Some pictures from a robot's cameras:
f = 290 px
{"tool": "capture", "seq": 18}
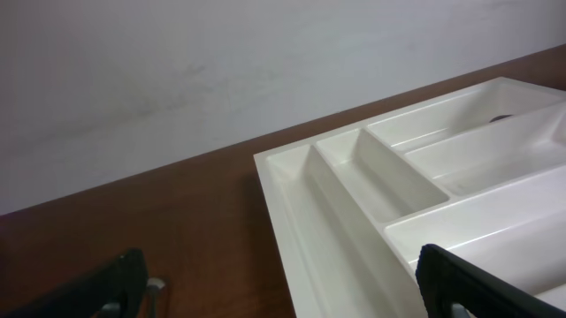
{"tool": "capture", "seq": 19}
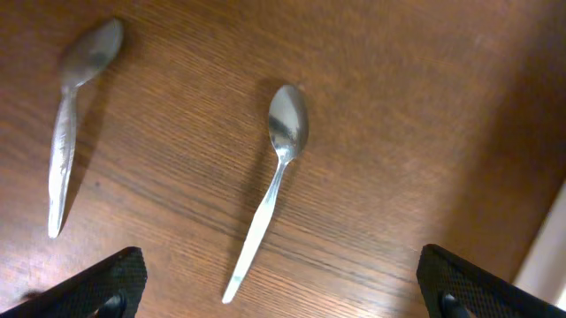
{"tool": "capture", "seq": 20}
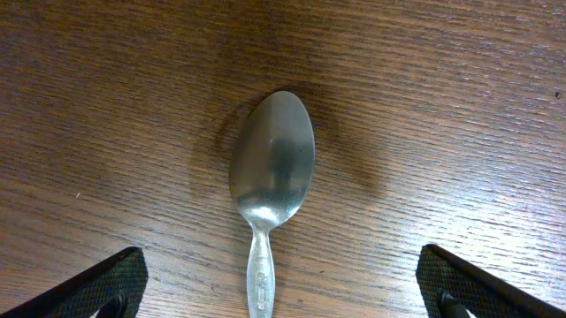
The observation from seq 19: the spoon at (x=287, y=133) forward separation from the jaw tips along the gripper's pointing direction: 8.6 cm.
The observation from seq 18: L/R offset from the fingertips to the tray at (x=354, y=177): 10.2 cm to the right.
